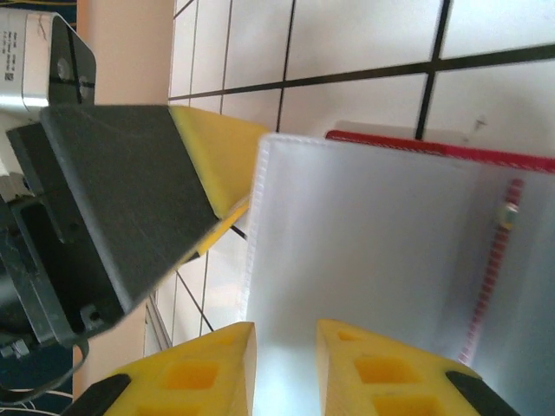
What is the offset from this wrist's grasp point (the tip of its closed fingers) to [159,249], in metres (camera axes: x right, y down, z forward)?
(-0.034, -0.024, 0.000)

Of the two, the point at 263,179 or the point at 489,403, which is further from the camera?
the point at 263,179

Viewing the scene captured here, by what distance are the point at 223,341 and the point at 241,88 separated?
8.15 inches

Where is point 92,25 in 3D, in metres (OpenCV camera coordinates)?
(-0.244, -0.246, 0.448)

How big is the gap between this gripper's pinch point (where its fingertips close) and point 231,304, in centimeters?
17.7

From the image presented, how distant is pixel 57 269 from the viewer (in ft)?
0.318

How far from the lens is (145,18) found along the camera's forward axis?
0.468 meters

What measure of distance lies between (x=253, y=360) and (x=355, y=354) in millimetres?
30

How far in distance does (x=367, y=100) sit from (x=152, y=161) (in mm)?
89

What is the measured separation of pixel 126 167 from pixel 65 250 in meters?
0.031

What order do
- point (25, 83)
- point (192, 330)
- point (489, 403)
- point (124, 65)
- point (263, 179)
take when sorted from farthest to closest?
1. point (124, 65)
2. point (192, 330)
3. point (25, 83)
4. point (263, 179)
5. point (489, 403)

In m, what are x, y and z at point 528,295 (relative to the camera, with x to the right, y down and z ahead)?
(0.065, 0.022, 0.087)

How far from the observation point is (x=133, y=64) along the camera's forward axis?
18.69 inches

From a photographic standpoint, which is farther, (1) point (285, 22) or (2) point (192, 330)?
(2) point (192, 330)

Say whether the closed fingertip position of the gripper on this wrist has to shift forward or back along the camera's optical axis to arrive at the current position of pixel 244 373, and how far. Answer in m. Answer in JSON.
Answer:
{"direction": "back", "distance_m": 0.023}

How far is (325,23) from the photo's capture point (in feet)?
0.533

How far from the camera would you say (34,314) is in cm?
11.0

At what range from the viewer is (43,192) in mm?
95

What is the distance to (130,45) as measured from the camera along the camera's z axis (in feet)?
1.539

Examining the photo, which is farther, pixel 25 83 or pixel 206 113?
pixel 25 83

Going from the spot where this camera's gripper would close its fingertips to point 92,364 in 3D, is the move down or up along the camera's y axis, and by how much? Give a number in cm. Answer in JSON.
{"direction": "down", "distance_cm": 22.4}

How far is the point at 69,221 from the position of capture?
0.096 m

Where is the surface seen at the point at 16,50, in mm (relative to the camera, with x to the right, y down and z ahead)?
(-104, -64, 135)

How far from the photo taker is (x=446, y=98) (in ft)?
0.355

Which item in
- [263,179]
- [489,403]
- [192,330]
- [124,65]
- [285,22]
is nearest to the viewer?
[489,403]
